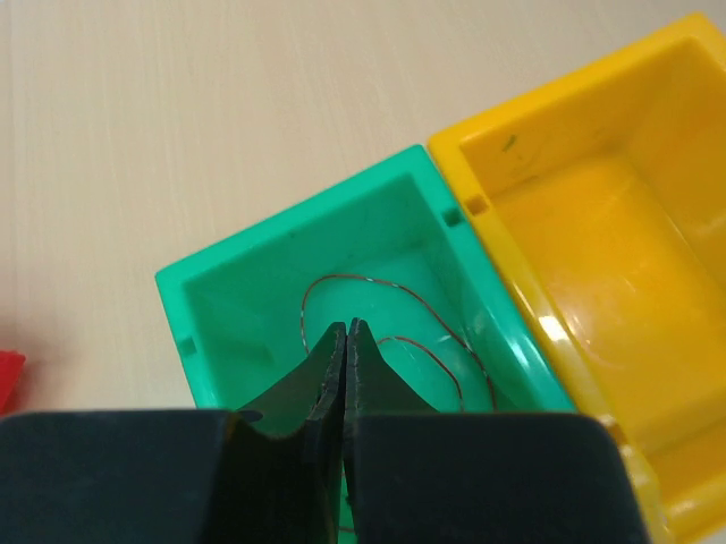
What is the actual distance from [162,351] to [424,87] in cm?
22.2

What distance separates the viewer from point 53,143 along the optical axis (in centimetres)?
31.0

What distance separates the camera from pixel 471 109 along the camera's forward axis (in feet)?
0.874

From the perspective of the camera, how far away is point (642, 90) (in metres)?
0.186

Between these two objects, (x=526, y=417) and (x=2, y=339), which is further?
(x=2, y=339)

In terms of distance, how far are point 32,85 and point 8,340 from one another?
19.0 centimetres

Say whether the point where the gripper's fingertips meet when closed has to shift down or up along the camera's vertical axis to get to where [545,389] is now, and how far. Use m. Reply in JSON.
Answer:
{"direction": "down", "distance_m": 0.018}

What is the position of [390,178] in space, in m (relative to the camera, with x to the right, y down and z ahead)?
(0.010, -0.038, 0.176)

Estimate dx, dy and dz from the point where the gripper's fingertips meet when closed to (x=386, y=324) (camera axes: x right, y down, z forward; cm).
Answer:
(1.6, 0.7, 8.7)

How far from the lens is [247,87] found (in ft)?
0.972

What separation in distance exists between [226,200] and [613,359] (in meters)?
0.232

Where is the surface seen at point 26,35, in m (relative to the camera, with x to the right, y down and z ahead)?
(-0.261, -0.185, 0.342)

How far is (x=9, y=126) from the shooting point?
1.050ft

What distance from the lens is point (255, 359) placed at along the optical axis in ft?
0.699

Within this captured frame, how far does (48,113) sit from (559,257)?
0.356 metres

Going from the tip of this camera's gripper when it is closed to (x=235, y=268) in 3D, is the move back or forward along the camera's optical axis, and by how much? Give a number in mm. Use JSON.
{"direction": "forward", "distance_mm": 33}

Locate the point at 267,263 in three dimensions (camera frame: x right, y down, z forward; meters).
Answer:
(-0.042, -0.005, 0.191)

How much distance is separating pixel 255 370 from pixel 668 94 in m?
0.216

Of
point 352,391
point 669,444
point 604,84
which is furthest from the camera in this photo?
point 669,444

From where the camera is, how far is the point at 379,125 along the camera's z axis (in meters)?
0.273

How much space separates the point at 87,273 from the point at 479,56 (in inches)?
10.96

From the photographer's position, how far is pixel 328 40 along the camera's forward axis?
0.297 metres

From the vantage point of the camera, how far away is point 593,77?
0.574 ft

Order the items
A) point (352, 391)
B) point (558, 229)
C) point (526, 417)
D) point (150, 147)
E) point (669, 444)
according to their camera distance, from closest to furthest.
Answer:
1. point (526, 417)
2. point (352, 391)
3. point (669, 444)
4. point (558, 229)
5. point (150, 147)

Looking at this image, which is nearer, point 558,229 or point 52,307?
point 558,229

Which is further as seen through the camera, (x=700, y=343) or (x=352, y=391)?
(x=700, y=343)

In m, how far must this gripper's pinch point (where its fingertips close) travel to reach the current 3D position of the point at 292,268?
0.067
